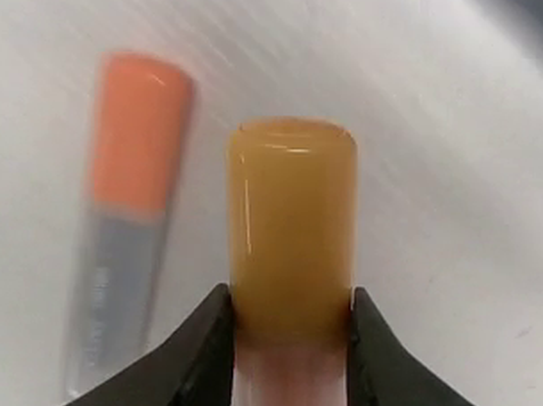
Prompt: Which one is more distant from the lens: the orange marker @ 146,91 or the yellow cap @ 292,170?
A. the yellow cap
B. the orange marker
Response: B. the orange marker

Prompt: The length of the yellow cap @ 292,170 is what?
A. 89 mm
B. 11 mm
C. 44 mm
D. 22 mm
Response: C. 44 mm

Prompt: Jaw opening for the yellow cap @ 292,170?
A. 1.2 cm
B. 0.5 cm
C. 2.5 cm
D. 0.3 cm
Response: C. 2.5 cm

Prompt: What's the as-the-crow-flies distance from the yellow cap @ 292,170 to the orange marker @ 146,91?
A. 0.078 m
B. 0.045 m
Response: A. 0.078 m

